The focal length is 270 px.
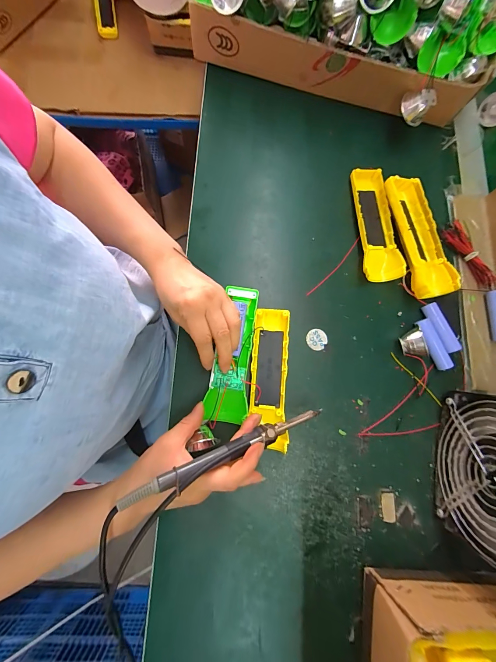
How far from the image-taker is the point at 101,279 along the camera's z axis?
204 millimetres

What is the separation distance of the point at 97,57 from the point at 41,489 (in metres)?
0.909

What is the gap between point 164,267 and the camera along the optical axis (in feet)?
0.970

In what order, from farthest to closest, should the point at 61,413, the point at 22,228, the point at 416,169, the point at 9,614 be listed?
1. the point at 9,614
2. the point at 416,169
3. the point at 61,413
4. the point at 22,228

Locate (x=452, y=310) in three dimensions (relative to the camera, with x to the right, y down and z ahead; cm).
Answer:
(27.3, -2.9, 36.7)

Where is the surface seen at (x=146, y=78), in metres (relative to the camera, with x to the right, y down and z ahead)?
(-0.242, -0.601, 0.610)

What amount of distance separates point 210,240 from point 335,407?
271mm

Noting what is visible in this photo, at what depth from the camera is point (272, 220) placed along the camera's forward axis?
0.381m

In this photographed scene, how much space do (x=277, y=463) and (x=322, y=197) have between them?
0.363 m

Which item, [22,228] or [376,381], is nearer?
[22,228]

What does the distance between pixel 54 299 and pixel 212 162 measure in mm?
323

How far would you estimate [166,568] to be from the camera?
0.321 meters

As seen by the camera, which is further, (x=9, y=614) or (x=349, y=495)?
(x=9, y=614)

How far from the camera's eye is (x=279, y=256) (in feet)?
1.220

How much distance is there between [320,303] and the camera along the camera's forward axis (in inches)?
14.32

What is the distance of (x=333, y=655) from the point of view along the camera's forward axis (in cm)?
30.7

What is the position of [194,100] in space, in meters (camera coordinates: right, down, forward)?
(-0.119, -0.513, 0.574)

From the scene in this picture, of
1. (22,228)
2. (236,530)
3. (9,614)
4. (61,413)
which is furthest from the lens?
(9,614)

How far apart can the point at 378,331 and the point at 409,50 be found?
1.245 feet

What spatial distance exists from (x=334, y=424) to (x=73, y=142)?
1.448 feet

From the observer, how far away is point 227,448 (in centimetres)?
26.3

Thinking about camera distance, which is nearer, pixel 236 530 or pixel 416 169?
pixel 236 530

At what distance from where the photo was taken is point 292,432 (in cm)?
34.2
